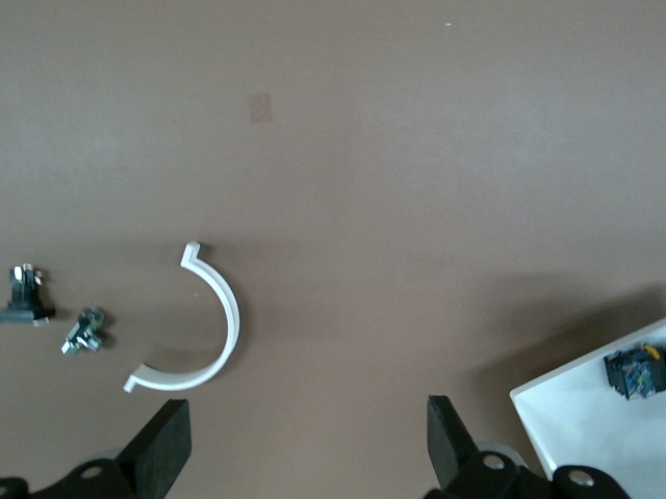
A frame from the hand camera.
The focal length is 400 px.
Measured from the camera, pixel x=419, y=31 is 418 mm away.
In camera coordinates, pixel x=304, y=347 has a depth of 477 mm.
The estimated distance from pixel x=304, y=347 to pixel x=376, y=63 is 326 mm.
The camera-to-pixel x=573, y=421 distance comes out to 415 mm.
